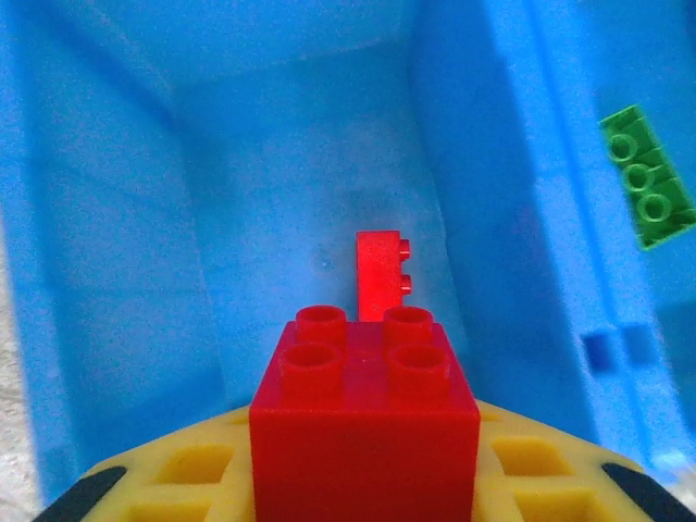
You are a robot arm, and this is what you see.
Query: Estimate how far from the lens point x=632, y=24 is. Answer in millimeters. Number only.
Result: 225
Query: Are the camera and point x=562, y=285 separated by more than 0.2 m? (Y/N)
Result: N
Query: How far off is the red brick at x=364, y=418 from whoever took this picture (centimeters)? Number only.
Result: 5.4
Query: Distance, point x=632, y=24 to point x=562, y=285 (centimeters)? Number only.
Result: 20.1
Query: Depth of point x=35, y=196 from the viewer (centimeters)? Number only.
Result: 11.5
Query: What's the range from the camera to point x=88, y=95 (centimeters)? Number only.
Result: 15.1
